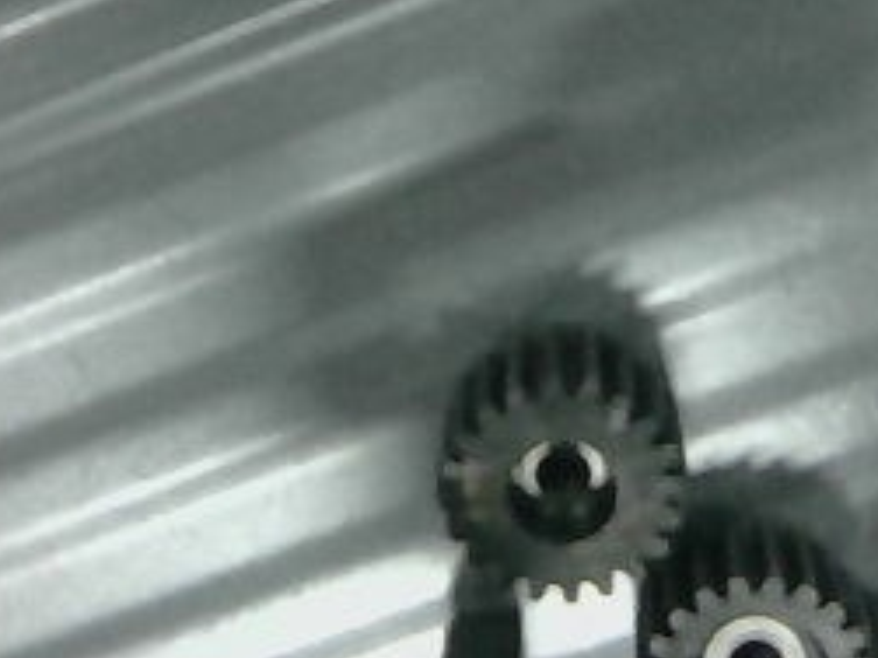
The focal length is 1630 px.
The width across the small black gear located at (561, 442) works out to 2.0 cm.
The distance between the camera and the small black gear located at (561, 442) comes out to 14.0 cm.
